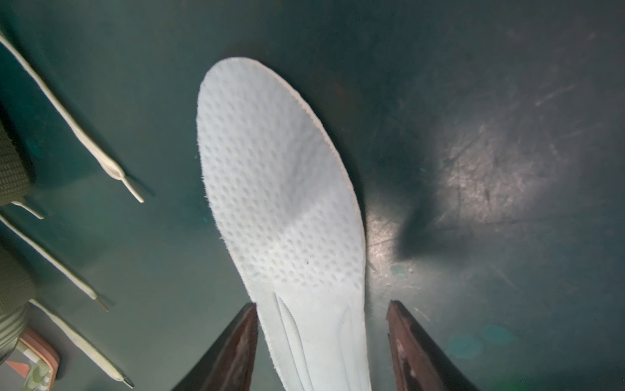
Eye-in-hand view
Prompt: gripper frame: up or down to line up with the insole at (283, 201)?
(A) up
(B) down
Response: (A) up

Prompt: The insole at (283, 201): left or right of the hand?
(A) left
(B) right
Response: (A) left

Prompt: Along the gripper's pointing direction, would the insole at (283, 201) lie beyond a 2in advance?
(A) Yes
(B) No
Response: (B) No

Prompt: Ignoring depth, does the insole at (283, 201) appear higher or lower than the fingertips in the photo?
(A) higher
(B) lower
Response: (A) higher

